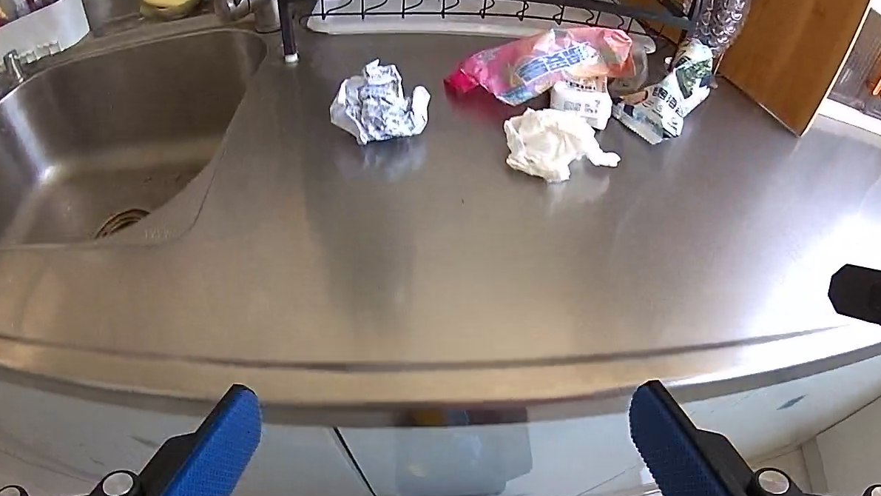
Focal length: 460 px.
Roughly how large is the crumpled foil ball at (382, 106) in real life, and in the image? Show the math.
Real size ≈ 5.3 cm
Endpoints: (356, 141), (402, 80)
Apparent size = √((402 − 356)² + (141 − 80)²) = 76 px
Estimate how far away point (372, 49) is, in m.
0.406
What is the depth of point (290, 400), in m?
0.200
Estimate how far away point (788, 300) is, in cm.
25.5
